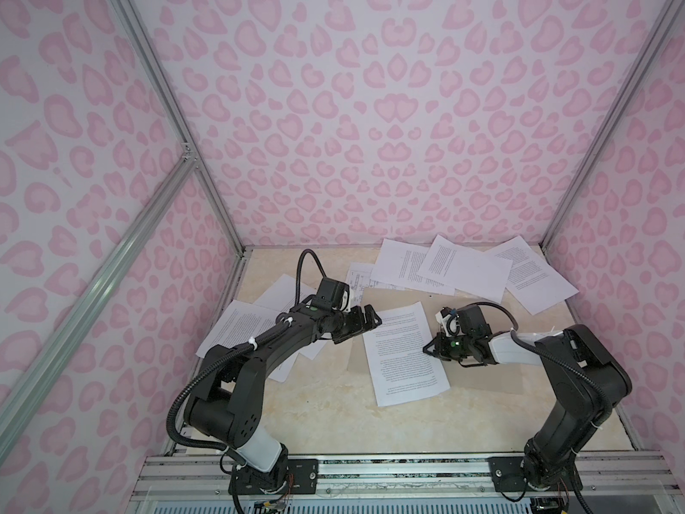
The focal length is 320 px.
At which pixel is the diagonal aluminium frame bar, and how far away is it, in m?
(169, 183), 0.842 m
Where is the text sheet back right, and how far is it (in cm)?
(533, 279), 112.5 cm
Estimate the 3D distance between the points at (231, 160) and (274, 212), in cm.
22.0
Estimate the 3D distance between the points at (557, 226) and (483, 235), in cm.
26.1
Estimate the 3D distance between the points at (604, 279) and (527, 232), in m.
0.34
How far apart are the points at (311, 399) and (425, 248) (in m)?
0.68
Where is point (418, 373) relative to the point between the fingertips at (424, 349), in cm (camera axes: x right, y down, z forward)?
-2.4, 5.6, -4.4
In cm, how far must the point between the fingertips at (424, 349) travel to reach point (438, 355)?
11.0
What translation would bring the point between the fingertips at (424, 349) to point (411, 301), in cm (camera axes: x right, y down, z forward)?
-2.7, -13.5, 10.7
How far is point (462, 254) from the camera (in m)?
1.21
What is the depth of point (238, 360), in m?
0.49
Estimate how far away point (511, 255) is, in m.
1.19
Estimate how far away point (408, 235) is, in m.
1.24
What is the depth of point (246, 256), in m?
1.25
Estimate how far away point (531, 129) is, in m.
0.93
